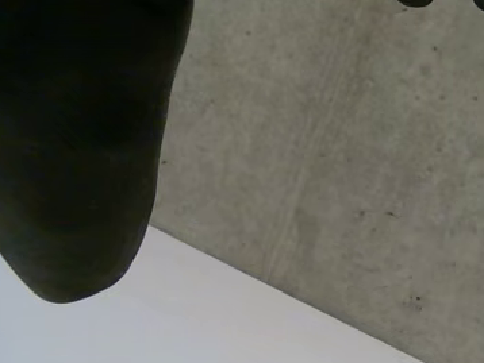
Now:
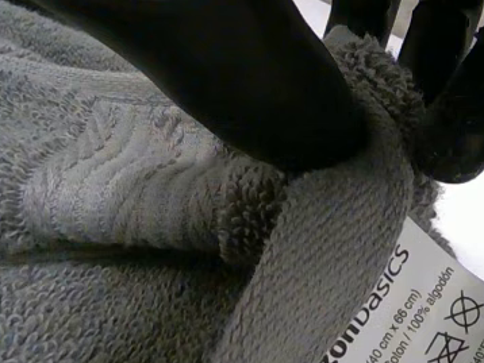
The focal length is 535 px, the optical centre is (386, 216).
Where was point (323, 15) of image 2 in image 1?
[284, 318]
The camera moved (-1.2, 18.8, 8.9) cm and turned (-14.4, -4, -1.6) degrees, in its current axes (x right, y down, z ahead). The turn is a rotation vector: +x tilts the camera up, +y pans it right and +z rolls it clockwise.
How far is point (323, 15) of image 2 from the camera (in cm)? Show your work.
Match in image 1: (284, 318)
Lens distortion: small
With the camera's turn undone = (284, 318) rotated by (14.4, 4, 1.6) degrees = (323, 180)
Disparity in y = 180 - 15 = 165 px
Pixels from centre = 180 - 216 = -36 px
Depth = (focal length * move down - pixels from centre * move ahead) / disparity = (535 * 18.8 - (-36) * 8.9) / 165 = (10058 - (-320.4)) / 165 = 10378.4 / 165 = 62.9 cm
